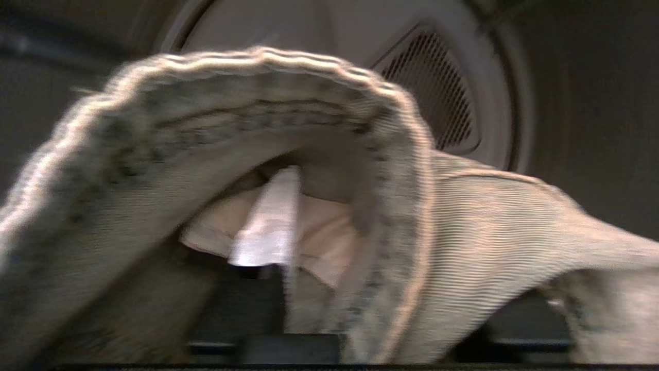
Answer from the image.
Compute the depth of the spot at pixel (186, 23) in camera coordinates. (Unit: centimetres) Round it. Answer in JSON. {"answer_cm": 54}
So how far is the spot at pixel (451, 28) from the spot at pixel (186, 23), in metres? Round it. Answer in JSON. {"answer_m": 0.44}
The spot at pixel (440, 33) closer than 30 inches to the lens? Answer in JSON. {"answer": true}
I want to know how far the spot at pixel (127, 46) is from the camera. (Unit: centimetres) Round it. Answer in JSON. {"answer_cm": 49}
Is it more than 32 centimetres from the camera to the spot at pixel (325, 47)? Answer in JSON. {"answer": true}
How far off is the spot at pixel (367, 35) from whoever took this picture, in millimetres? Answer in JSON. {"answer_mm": 573}
